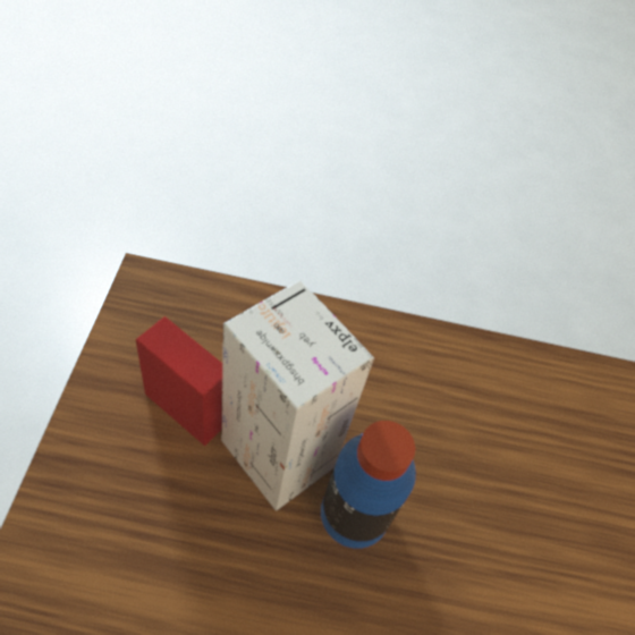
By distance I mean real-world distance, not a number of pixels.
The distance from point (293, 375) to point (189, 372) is 0.102 metres.
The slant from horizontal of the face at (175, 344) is 0 degrees.
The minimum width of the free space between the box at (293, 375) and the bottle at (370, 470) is 0.010 metres.
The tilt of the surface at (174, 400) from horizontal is 90 degrees.
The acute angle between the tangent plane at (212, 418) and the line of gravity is 0 degrees.
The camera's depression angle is 55 degrees.
